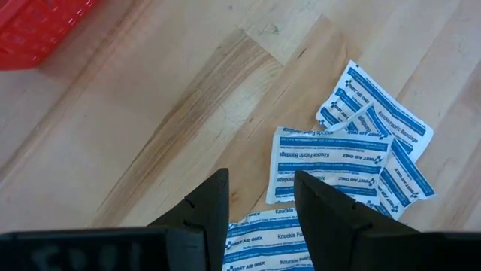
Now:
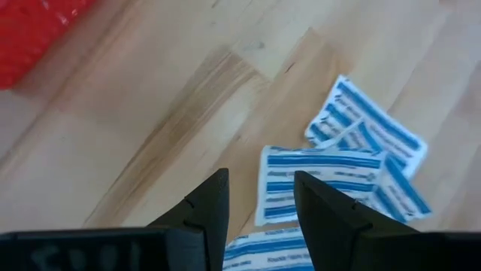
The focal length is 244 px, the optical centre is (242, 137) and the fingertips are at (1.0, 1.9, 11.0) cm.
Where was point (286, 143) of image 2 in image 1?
[298, 125]
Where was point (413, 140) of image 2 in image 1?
[420, 125]
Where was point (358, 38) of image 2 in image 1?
[369, 26]
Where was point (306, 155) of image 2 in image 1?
[316, 137]
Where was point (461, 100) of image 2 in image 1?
[468, 89]
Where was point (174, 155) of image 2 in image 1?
[191, 135]
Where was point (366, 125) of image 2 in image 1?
[374, 110]
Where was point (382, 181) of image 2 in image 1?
[389, 163]
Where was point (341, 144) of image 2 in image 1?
[350, 127]
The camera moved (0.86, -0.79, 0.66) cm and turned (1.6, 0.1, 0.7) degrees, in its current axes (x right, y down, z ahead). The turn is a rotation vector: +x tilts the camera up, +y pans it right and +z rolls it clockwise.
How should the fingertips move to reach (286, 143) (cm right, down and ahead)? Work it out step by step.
Match in image 1: (298, 125)
Lens distortion: small
Without the rotation = (298, 125) rotated by (-1.6, -0.1, -0.7) degrees = (297, 131)
Shift in y = 131 − 143 = -12 px
Pixels from centre = 131 − 137 = -6 px
Depth = (focal length × move down − pixels from centre × move ahead) / shift = (244 × (-0.79) − (-6) × 0.66) / (-12) = (-192.76 − (-3.96)) / (-12) = -188.8 / (-12) = 15.7 cm
Right of the camera = (x − centre x) × depth / focal length = (286 − 242) × 15.7 / 244 = 2.8 cm
Down from the camera = (y − centre y) × depth / focal length = (143 − 137) × 15.7 / 244 = 0.4 cm
From the fingertips = (right, down, depth) − fingertips = (2.8, 0.4, 15.7) − (1.0, 1.9, 11.0) = (1.8, -1.5, 4.7) cm
Between the fingers? no
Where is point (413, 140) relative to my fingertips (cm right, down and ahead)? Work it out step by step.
Match in image 1: (420, 125)
Lens distortion: small
Without the rotation = (420, 125) rotated by (-1.6, -0.1, -0.7) degrees = (419, 130)
Shift in y = 130 − 140 = -10 px
Pixels from centre = 130 − 137 = -7 px
Depth = (focal length × move down − pixels from centre × move ahead) / shift = (244 × (-0.79) − (-7) × 0.66) / (-10) = (-192.76 − (-4.62)) / (-10) = -188.14 / (-10) = 18.8 cm
Right of the camera = (x − centre x) × depth / focal length = (413 − 242) × 18.8 / 244 = 13.2 cm
Down from the camera = (y − centre y) × depth / focal length = (140 − 137) × 18.8 / 244 = 0.2 cm
From the fingertips = (right, down, depth) − fingertips = (13.2, 0.2, 18.8) − (1.0, 1.9, 11.0) = (12.2, -1.7, 7.8) cm
Between the fingers? no
